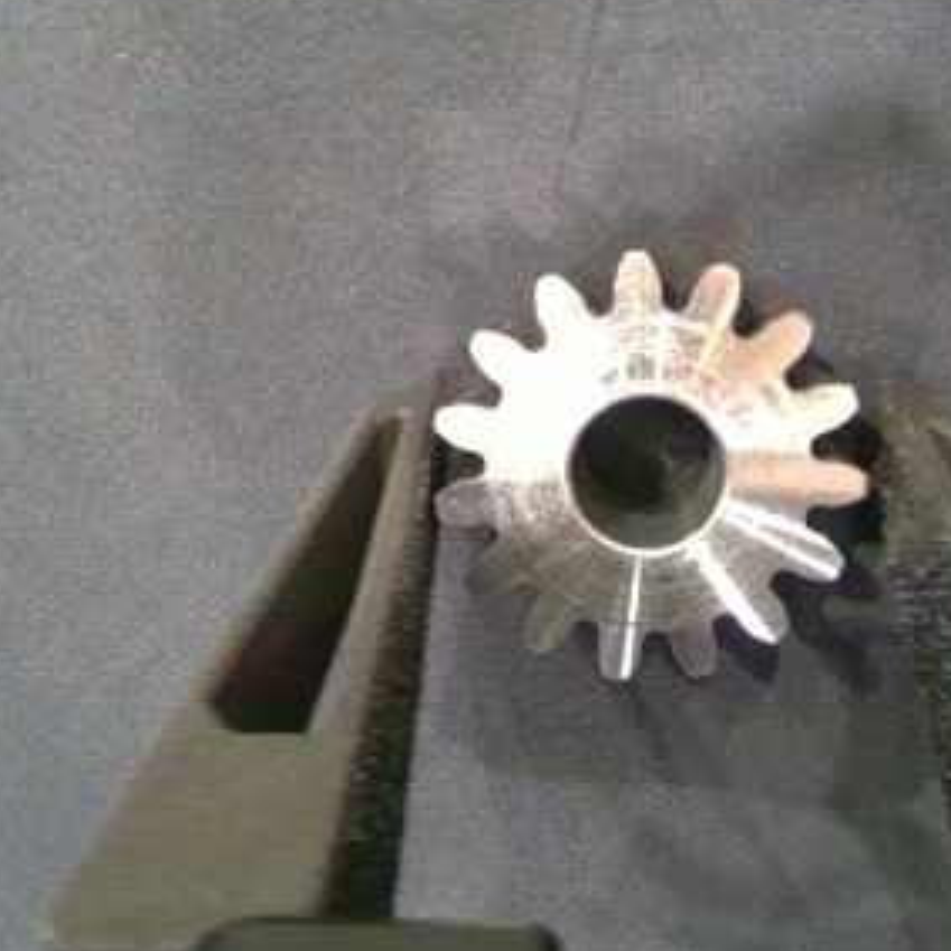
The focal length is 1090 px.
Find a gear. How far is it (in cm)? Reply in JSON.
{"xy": [650, 485], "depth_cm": 12.4}
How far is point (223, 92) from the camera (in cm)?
13.0
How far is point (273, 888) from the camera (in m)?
0.065
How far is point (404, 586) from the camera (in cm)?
9.3
